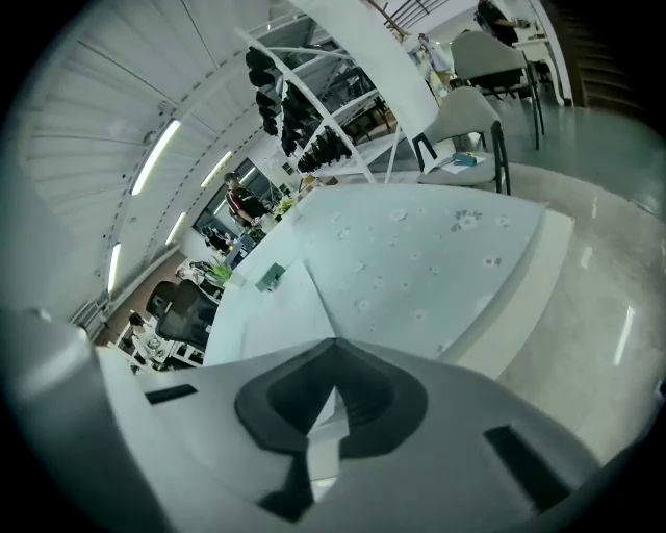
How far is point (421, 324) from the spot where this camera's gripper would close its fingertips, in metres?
0.07

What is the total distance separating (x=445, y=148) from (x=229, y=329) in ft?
5.13

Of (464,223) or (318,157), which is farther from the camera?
(318,157)

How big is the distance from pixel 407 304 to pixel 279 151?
5933 mm

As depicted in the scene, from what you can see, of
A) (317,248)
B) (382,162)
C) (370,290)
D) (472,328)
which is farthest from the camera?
(382,162)

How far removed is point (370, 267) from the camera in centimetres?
15.7

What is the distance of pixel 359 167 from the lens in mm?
1079

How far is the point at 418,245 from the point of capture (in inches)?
5.28

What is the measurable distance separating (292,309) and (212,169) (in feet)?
16.91

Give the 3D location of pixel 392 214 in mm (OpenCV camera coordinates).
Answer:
(73, -60, 188)

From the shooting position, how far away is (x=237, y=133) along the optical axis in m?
3.15

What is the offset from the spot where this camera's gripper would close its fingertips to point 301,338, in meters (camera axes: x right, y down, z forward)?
(-0.029, 0.030, 0.051)

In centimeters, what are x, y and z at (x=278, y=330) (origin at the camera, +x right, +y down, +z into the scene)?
(-7.5, 9.1, 19.2)

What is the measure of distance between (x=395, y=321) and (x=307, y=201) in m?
0.59

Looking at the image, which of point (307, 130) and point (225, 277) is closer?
point (225, 277)

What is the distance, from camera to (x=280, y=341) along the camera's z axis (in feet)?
0.57

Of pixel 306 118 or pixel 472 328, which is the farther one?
pixel 306 118

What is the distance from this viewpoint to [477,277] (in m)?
0.09

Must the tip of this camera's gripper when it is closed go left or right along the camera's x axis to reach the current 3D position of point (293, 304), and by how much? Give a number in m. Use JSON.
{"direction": "left", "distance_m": 0.049}

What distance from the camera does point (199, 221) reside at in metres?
4.08

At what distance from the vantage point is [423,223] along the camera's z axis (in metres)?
0.15

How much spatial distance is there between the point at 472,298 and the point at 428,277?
1.43 inches

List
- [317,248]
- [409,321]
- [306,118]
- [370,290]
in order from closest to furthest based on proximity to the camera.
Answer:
[409,321] → [370,290] → [317,248] → [306,118]

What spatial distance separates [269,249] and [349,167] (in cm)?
114.3

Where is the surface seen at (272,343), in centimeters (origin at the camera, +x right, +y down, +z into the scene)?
(-8.3, 10.6, 18.5)

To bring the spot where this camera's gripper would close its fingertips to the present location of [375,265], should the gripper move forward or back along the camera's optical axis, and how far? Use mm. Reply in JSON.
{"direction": "forward", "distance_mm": 48}

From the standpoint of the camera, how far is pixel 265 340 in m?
0.20
